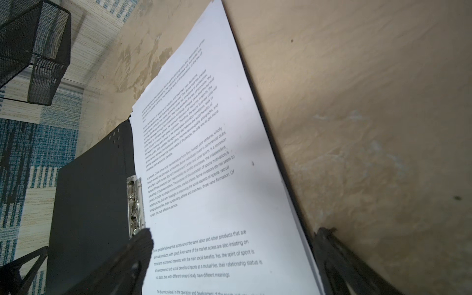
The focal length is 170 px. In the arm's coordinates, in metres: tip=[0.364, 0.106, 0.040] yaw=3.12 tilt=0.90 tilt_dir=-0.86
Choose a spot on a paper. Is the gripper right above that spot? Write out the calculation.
Paper: at (220, 221)
Where the gripper would land: (263, 225)
Error right in the picture ≈ -0.042 m
Error up in the picture ≈ -0.004 m
Picture right, in the arm's axes = (cos(yaw), sin(yaw)) = (cos(3.12), sin(3.12)) = (-1.000, 0.022)
Picture up, in the arm's axes = (-sin(yaw), cos(yaw)) = (-0.022, -1.000)
Move = error right × picture right + error up × picture up = -0.042 × (-1.000, 0.022) + (-0.004) × (-0.022, -1.000) = (0.042, 0.003) m
Goal = tip + move = (0.364, 0.106) + (0.042, 0.003) = (0.406, 0.109) m
Length of the move = √(0.042² + 0.003²) = 0.042 m
Lined up (within 0.02 m)? 0.042 ≥ 0.02, so no
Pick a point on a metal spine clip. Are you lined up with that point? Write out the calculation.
Metal spine clip: at (133, 182)
Where the gripper would land: (263, 225)
Error right in the picture ≈ -0.210 m
Error up in the picture ≈ 0.023 m
Picture right, in the arm's axes = (cos(yaw), sin(yaw)) = (cos(3.12), sin(3.12)) = (-1.000, 0.022)
Picture up, in the arm's axes = (-sin(yaw), cos(yaw)) = (-0.022, -1.000)
Move = error right × picture right + error up × picture up = -0.210 × (-1.000, 0.022) + 0.023 × (-0.022, -1.000) = (0.209, -0.028) m
Goal = tip + move = (0.364, 0.106) + (0.209, -0.028) = (0.573, 0.078) m
Length of the move = √(0.209² + (-0.028)²) = 0.211 m
Lined up (within 0.02 m)? 0.211 ≥ 0.02, so no
